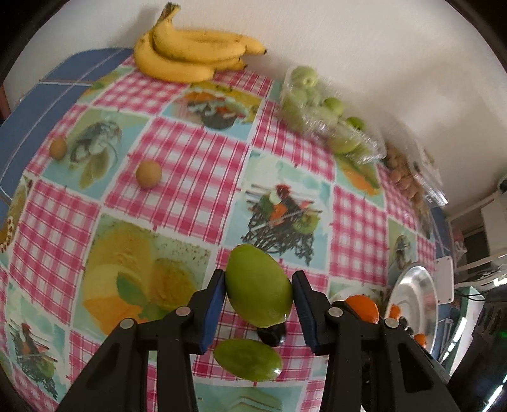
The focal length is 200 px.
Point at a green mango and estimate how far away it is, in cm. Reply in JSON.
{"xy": [258, 286], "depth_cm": 10.3}
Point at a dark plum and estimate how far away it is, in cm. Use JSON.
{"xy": [272, 336], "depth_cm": 14.4}
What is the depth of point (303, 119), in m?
0.22
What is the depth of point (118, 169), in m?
0.16
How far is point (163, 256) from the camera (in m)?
0.15
